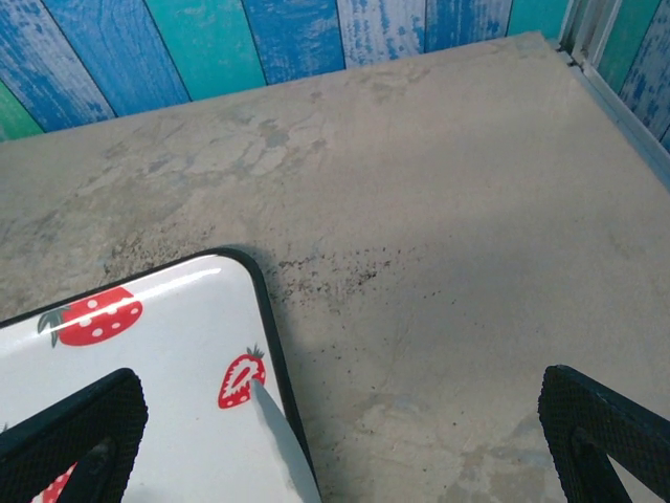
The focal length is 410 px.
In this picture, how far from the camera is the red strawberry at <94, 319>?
318 millimeters
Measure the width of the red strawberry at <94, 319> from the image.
37 millimeters
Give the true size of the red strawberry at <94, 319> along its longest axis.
73 millimeters
